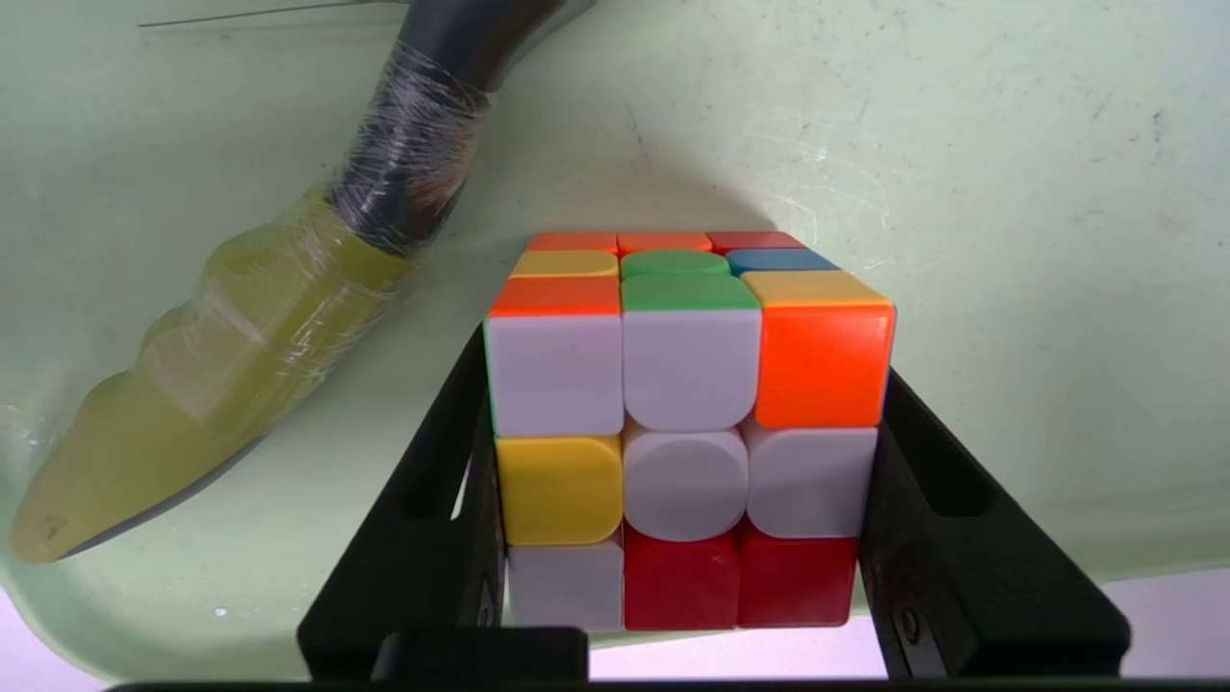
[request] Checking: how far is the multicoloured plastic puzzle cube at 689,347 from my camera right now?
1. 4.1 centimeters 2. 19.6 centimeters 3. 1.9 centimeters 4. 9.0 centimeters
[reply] 4. 9.0 centimeters
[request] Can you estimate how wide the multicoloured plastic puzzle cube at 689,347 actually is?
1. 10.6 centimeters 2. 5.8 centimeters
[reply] 2. 5.8 centimeters
